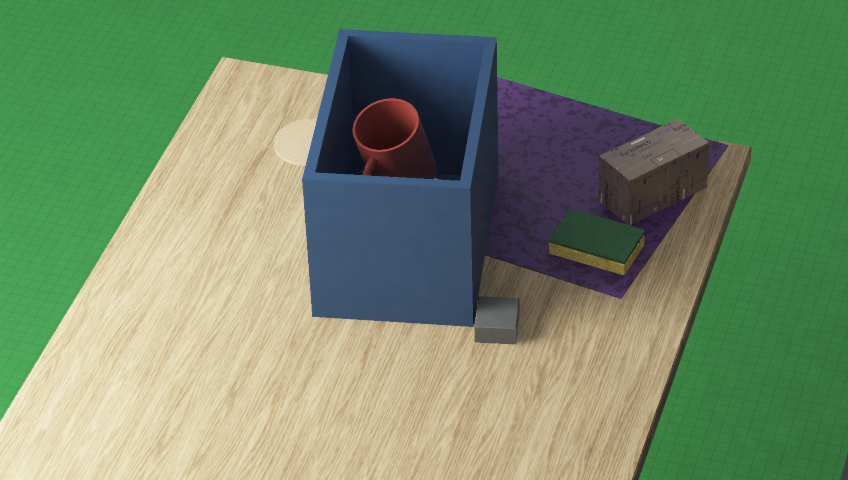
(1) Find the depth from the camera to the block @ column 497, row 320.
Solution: 332 centimetres
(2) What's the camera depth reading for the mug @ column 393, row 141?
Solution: 341 centimetres
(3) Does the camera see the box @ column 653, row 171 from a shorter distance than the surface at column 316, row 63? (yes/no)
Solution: Yes
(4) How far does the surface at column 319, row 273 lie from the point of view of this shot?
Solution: 333 centimetres
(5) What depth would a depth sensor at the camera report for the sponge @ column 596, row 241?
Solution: 343 centimetres
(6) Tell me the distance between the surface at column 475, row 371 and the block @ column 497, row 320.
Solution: 7 centimetres
